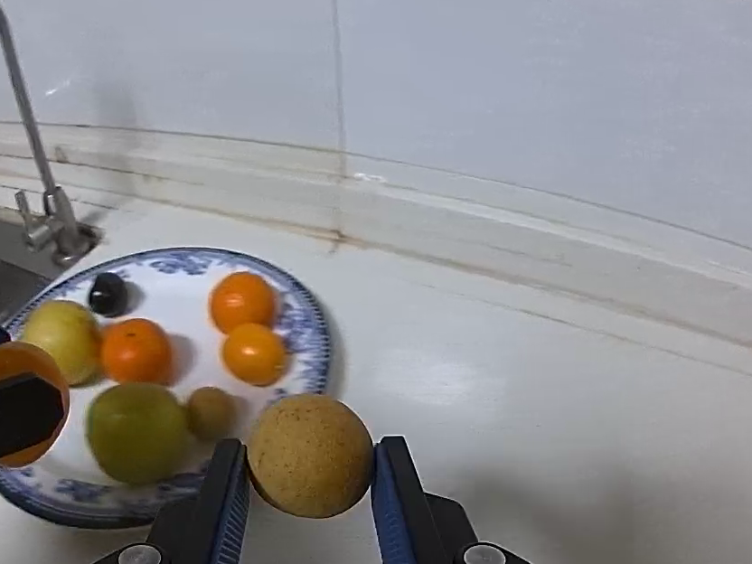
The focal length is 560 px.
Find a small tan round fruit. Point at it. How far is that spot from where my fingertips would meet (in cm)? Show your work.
Where the fingertips would meet: pixel (314, 455), depth ~ 12.9 cm
Small tan round fruit: pixel (308, 446), depth ~ 11.0 cm
Ahead = object depth - fingertip depth = 11.0 - 12.9 = -1.9 cm
Right of the fingertips ~ -0.1 cm
Down from the fingertips ~ -0.7 cm
Straight-line distance = sqrt(ahead**2 + right**2 + down**2) = sqrt((-1.9)**2 + (-0.1)**2 + (-0.7)**2) = 2.0 cm
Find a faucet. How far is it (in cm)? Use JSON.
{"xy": [57, 226], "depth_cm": 42.2}
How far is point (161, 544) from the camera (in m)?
0.085
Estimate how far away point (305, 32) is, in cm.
33.4
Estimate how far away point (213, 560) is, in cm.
8.2
